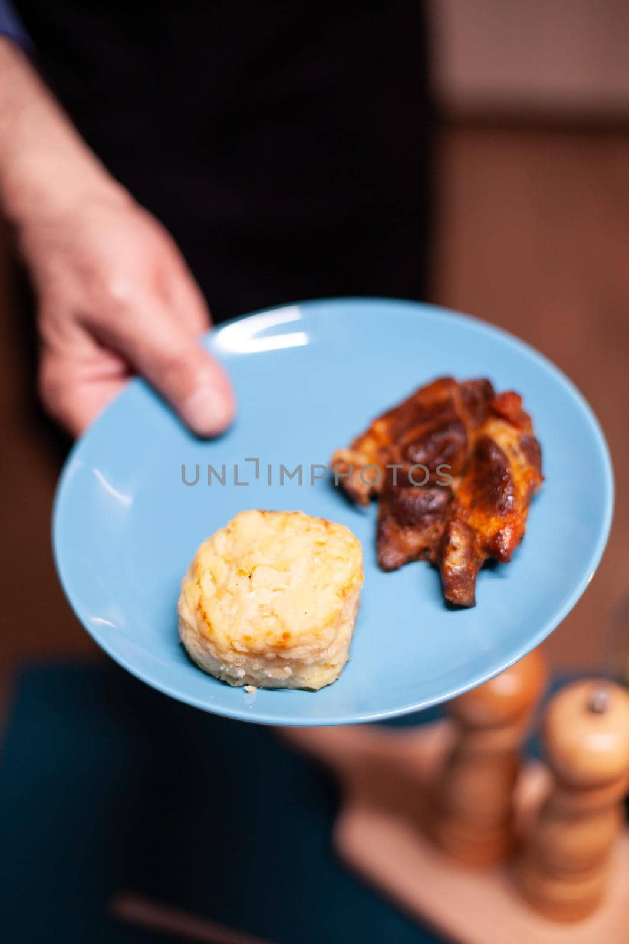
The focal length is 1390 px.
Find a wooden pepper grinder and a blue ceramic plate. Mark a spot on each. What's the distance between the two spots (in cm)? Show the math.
Wooden pepper grinder: at (485, 766), depth ≈ 71.2 cm
Blue ceramic plate: at (302, 428), depth ≈ 72.7 cm
Gap across the image ≈ 19.7 cm
Depth gap = 72.7 − 71.2 = 1.5 cm
Straight-line distance = √(gap across the image² + depth gap²) = √(19.7² + 1.5²) = 19.8 cm
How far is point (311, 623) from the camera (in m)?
0.610
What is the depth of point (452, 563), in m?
0.638
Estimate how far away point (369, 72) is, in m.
1.000
